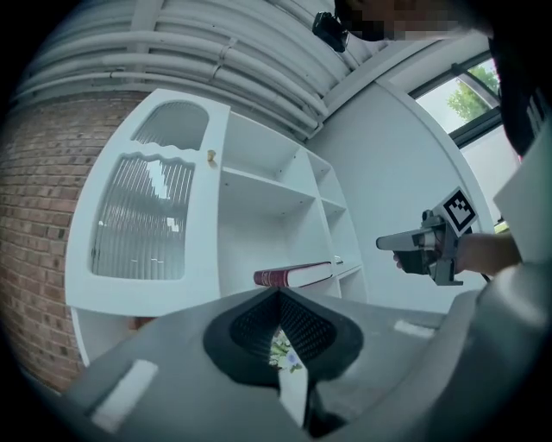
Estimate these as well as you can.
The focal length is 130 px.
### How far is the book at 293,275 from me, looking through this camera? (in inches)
11 inches

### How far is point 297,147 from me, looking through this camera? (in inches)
24 inches

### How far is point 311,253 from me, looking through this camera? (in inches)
21 inches

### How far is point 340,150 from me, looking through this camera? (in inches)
42 inches

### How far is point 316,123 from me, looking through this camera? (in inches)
40 inches

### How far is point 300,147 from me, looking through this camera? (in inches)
25 inches

